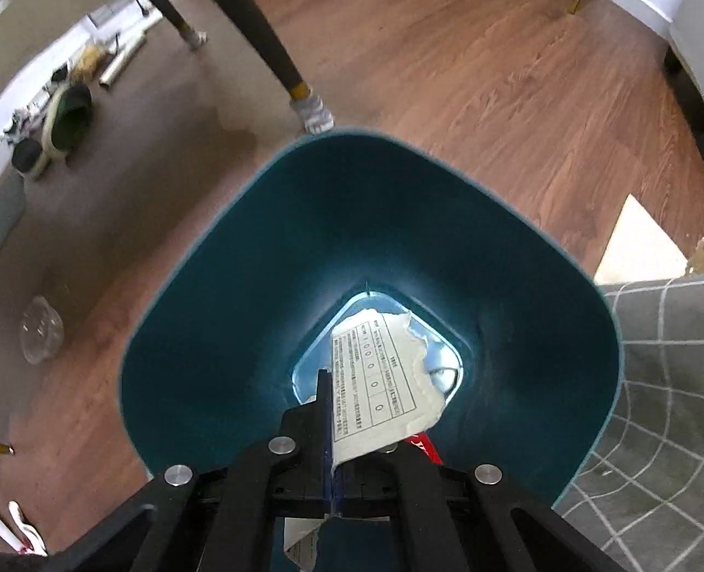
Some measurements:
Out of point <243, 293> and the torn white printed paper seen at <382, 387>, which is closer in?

torn white printed paper seen at <382, 387>

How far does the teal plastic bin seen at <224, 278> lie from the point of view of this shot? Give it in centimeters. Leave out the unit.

19.7

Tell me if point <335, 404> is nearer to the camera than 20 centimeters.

Yes.

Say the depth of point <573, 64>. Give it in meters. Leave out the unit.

0.517

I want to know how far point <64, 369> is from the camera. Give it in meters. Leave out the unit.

0.465

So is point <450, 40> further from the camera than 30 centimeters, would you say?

Yes.

